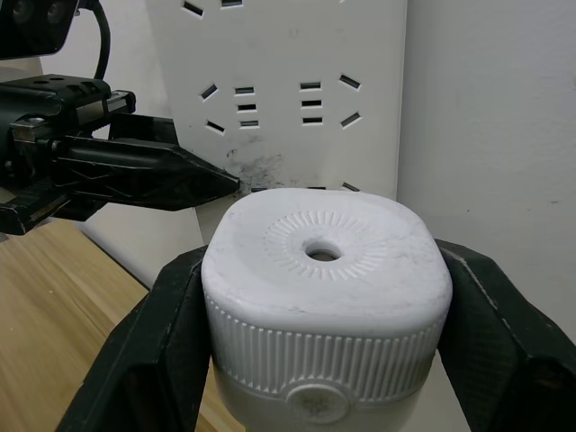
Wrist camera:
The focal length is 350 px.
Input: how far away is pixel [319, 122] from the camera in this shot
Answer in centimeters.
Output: 13.1 cm
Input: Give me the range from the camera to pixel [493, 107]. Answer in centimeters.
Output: 13.8 cm
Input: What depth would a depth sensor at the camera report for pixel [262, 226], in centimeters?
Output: 9.3 cm
